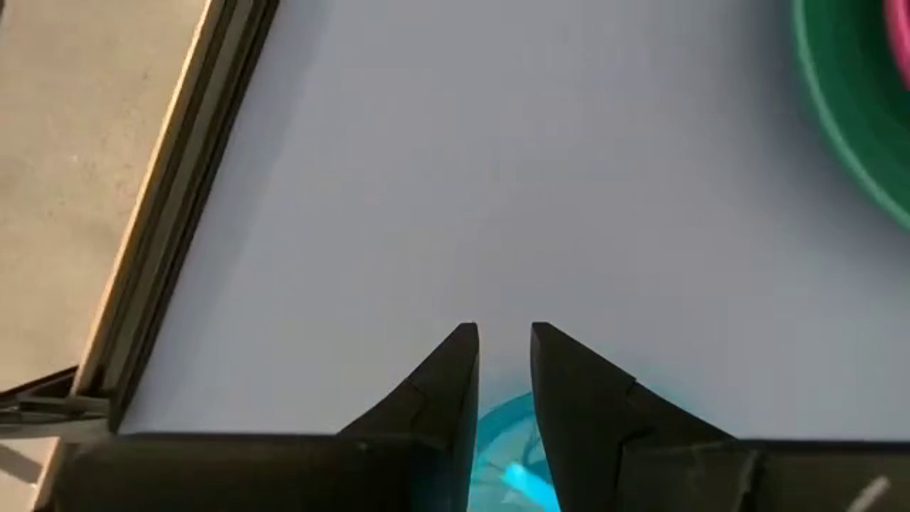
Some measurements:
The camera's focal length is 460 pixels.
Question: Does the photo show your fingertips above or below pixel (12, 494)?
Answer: above

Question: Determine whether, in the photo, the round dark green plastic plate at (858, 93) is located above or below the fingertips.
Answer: above

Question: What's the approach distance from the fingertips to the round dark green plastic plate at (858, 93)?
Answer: approx. 93mm

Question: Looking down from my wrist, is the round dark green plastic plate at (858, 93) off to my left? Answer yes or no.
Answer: no

